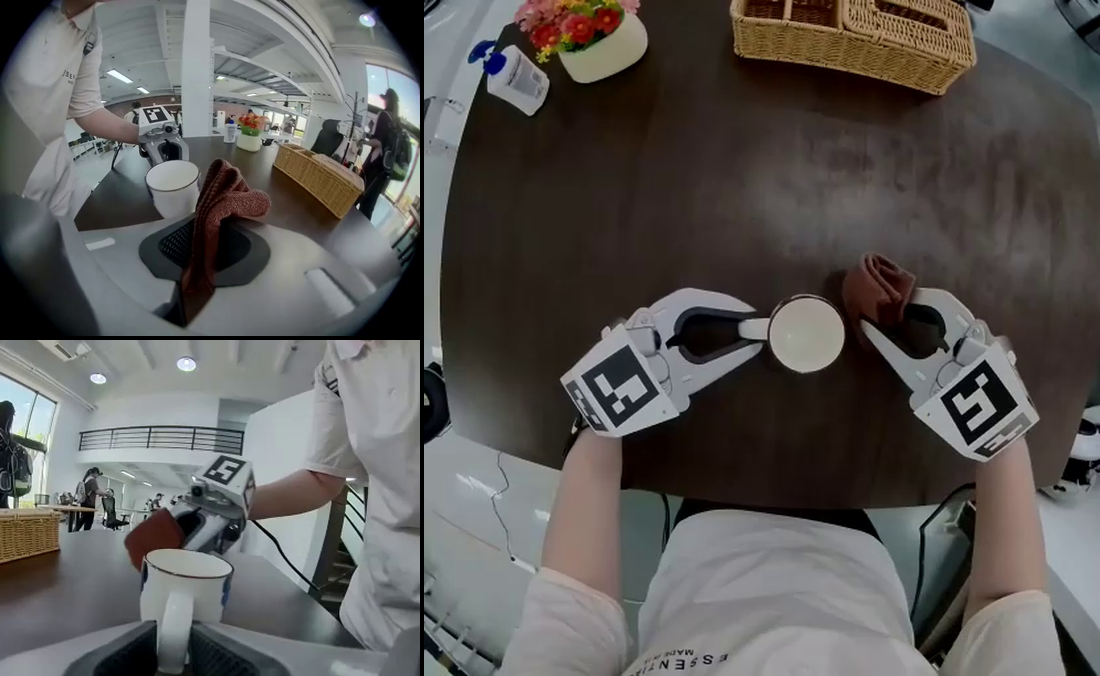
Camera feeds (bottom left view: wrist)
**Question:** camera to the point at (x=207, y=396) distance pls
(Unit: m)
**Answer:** 5.327

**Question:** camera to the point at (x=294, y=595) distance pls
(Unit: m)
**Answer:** 0.314

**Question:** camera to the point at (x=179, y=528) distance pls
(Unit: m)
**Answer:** 0.212

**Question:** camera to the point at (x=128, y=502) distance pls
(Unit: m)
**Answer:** 6.313

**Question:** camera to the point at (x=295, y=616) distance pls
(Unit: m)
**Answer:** 0.228

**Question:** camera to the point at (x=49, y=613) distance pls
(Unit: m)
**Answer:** 0.106

